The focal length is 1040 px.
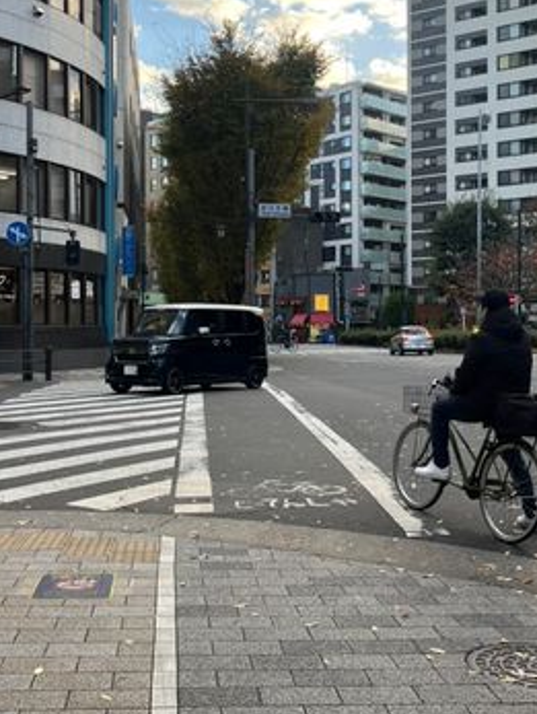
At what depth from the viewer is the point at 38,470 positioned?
444 inches

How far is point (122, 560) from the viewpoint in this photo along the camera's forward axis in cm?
689

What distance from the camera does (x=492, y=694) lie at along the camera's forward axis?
14.5ft

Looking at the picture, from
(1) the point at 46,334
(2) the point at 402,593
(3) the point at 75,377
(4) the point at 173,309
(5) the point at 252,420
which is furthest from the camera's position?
(1) the point at 46,334

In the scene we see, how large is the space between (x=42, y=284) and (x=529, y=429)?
99.7 feet

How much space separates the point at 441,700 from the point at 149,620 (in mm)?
1781

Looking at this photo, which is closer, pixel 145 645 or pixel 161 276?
pixel 145 645

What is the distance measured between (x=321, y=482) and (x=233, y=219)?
37.8 m

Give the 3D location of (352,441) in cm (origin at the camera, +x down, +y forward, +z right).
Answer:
(113, 1402, 114)

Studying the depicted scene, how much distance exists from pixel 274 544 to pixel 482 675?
121 inches

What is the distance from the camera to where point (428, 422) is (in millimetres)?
8434

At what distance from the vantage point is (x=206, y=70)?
48.2 meters

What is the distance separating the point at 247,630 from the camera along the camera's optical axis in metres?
5.34

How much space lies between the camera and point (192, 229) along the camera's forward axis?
4879 cm

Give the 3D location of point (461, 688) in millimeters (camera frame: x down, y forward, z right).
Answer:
(1419, 4498, 830)

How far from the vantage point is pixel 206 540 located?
25.3ft

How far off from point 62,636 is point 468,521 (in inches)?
170

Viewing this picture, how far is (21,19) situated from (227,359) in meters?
16.5

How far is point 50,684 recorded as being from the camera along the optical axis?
14.8ft

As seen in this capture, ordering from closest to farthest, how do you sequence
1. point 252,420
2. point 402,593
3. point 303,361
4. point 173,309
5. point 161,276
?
point 402,593, point 252,420, point 173,309, point 303,361, point 161,276

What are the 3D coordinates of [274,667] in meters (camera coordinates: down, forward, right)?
(1.41, 4.77, 0.03)

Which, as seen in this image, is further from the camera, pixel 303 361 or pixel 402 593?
pixel 303 361
